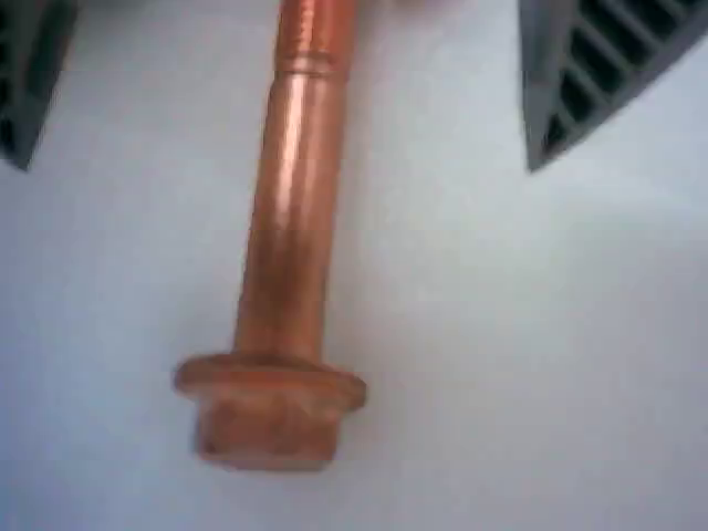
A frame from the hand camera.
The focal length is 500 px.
What depth does the camera see point [571, 243] at?
Answer: approx. 15.5 cm
Point [488, 325] and point [221, 290]: distance?
Answer: approx. 8.4 cm
Depth of point [503, 270] from the viewer?
Answer: approx. 15.6 cm
Camera distance of point [114, 243]?
Answer: approx. 15.0 cm
Depth reading at point [488, 325]?
Answer: approx. 15.9 cm
